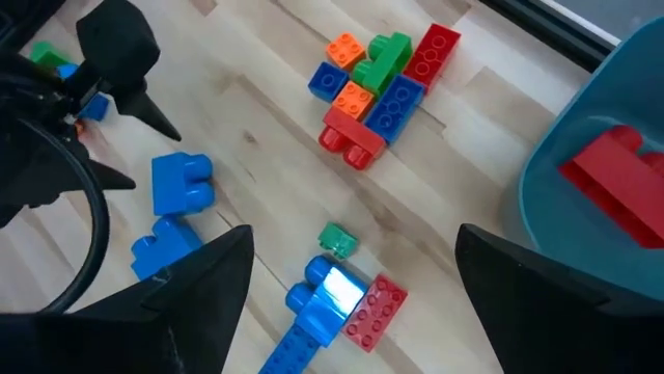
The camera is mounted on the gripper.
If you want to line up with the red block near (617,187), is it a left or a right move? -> right
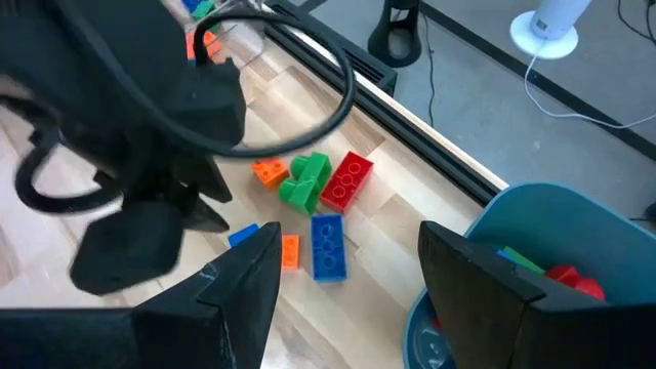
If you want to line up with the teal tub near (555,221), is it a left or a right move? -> right
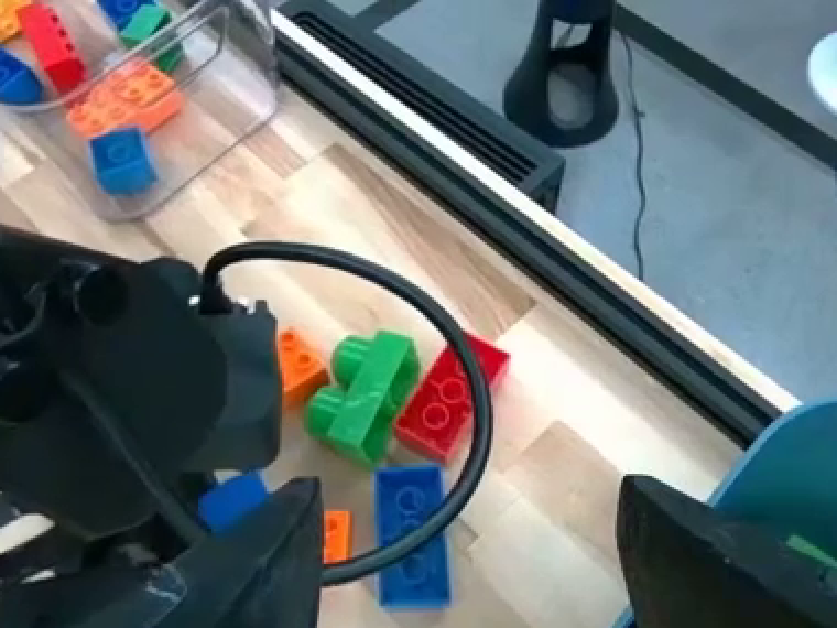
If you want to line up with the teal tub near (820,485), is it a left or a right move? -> right
